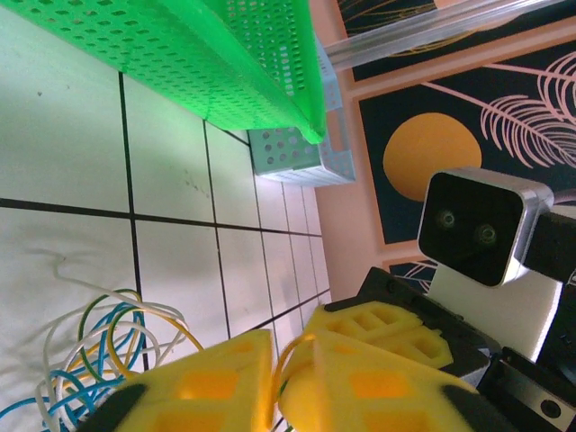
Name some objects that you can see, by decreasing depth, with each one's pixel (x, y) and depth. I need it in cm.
light blue plastic basket: [281, 155], 40.0 cm
green plastic basket: [235, 64], 16.7 cm
white cable: [57, 322], 16.1 cm
white cable: [67, 362], 15.5 cm

